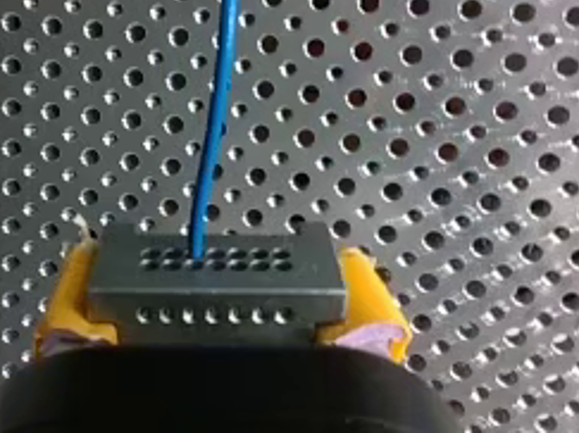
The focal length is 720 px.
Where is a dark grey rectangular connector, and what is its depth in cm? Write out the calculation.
Location: (253, 296)
Endpoints: (89, 284), (341, 284)
Span in pixels = 341 - 89 = 252 px
Physical span: about 4.3 cm
Distance from the camera = focal length * physical span / span in pixels = 720 * 4.3 / 252 = 12.3 cm
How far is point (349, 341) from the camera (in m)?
0.122
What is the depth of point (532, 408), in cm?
32.6
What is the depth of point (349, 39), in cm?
30.4
